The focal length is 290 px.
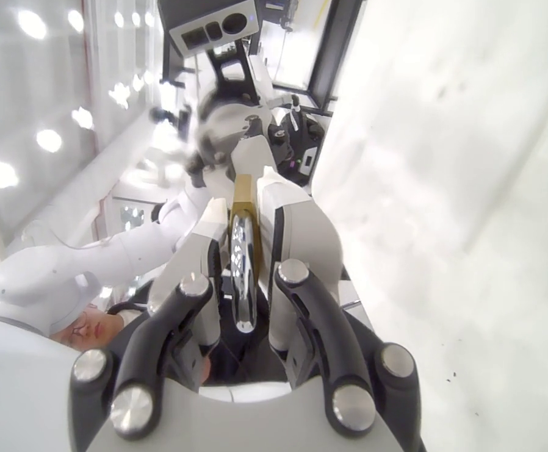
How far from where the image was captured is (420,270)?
0.283 metres

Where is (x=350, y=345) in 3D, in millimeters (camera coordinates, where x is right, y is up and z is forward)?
(18, -28, 70)

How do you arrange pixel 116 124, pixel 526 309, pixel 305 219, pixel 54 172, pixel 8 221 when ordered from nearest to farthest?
pixel 305 219
pixel 526 309
pixel 8 221
pixel 54 172
pixel 116 124

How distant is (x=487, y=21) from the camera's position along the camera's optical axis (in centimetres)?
22.8

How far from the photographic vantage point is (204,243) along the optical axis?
0.099 m

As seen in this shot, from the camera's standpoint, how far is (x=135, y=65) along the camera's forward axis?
4.821 metres

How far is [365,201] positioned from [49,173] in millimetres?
4765

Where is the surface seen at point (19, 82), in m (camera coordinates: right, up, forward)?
(-2.992, 1.679, 3.042)

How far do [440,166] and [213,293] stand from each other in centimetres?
26.2

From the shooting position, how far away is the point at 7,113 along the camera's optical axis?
9.764ft

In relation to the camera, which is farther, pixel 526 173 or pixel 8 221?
pixel 8 221

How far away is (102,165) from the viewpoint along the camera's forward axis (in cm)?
459.7

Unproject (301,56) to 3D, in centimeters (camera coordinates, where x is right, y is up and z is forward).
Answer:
(33.3, 202.7, 340.5)

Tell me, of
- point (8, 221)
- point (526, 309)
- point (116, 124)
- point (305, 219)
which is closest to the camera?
point (305, 219)

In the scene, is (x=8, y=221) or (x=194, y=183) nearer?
(x=194, y=183)

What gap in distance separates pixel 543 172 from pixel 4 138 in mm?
4437

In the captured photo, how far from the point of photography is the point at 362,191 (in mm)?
413

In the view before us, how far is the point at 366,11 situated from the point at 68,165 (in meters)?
4.939

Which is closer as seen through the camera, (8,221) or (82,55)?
(8,221)

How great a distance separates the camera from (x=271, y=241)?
0.099 meters

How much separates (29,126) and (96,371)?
4.617 meters

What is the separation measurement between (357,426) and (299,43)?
4.006 m

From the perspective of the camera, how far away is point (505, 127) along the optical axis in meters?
0.210
